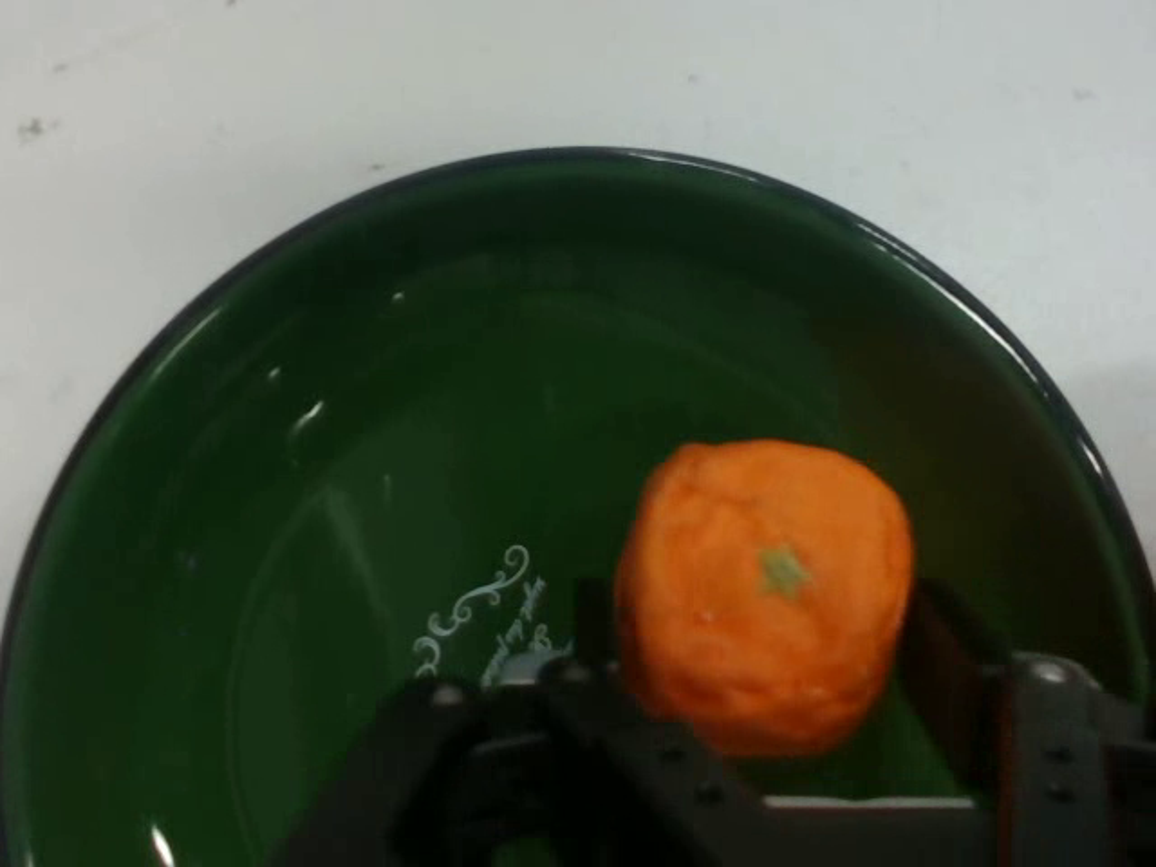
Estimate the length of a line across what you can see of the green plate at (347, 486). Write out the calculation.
Actual size ~ 20.7 cm
Edge pixels: (21, 577), (1050, 382)
Size in the image = sqrt((1050 - 21)**2 + (577 - 382)**2) = 1047 px
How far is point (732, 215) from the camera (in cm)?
23.2
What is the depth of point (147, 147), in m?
0.290
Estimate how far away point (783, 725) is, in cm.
16.3
